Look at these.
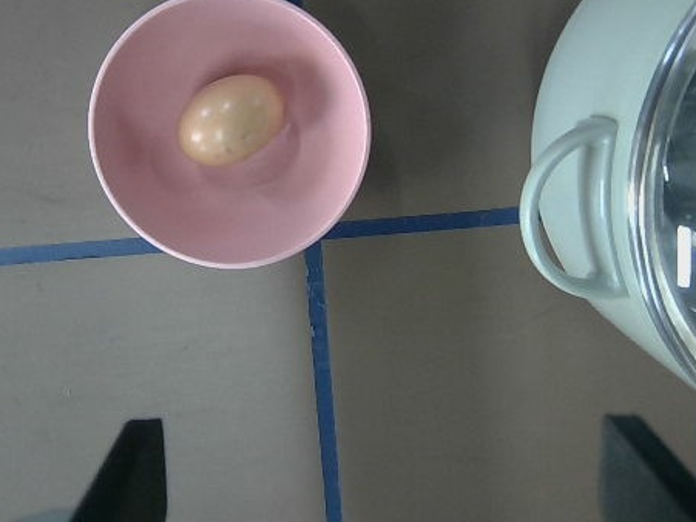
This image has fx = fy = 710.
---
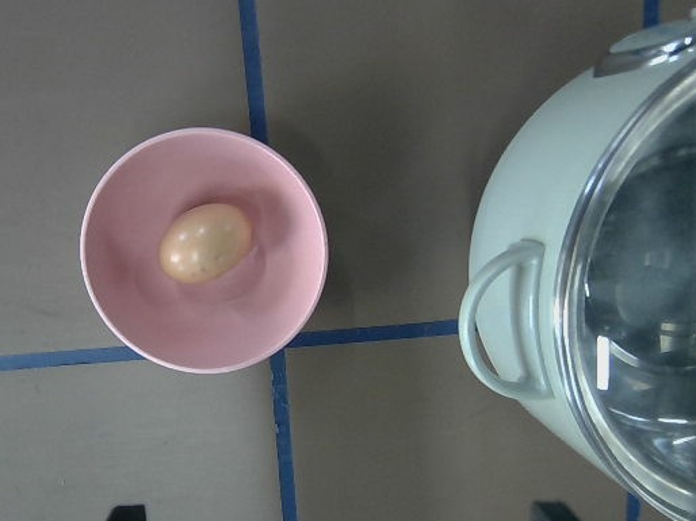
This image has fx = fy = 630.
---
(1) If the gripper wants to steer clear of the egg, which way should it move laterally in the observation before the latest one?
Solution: right
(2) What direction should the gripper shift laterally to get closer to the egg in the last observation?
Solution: left
